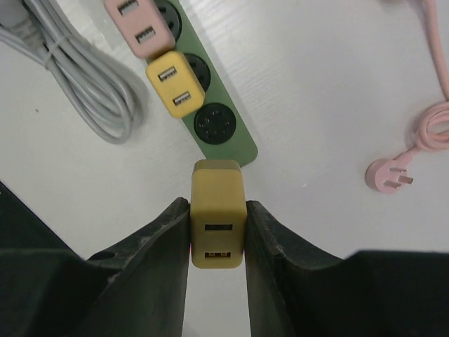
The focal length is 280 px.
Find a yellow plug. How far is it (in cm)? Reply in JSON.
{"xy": [170, 74], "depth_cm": 17.8}
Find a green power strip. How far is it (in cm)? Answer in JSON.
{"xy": [217, 128], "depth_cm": 23.9}
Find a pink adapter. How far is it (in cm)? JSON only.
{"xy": [387, 177], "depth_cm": 28.4}
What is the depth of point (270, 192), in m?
0.300
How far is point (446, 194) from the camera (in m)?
0.322
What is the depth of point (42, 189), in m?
0.278
